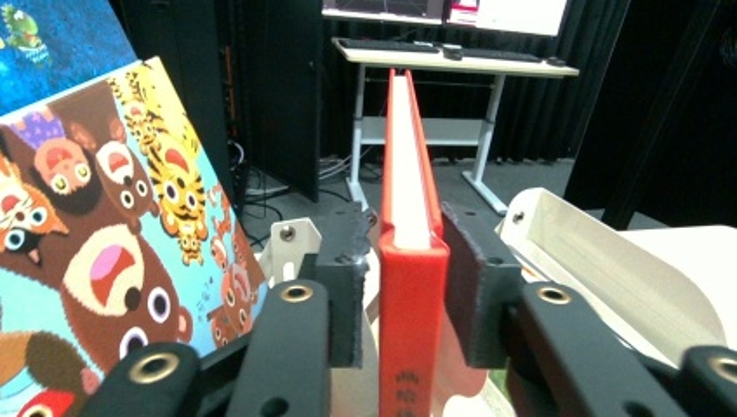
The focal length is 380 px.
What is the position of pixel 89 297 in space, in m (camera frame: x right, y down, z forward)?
(-0.071, 0.023, 0.095)

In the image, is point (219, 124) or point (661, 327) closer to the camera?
point (661, 327)

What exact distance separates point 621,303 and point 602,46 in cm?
282.5

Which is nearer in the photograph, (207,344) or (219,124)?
(207,344)

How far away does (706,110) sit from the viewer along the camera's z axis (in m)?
1.436

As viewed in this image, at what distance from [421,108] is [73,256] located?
87.95 inches

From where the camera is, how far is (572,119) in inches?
102.96

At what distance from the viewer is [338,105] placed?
6.932 feet

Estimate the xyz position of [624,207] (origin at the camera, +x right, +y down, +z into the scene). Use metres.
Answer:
(1.114, -0.005, 1.628)

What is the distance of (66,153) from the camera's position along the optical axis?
9.9 centimetres

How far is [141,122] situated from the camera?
13.9 cm

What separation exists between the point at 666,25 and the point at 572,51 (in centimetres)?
113.9

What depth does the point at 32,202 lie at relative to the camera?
0.085 m

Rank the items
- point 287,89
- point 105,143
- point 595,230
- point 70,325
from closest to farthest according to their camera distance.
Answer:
point 70,325, point 105,143, point 595,230, point 287,89

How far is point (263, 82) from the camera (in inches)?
67.72

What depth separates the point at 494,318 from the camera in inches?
2.96

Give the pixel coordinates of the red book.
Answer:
(409,261)

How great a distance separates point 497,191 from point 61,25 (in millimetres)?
2303
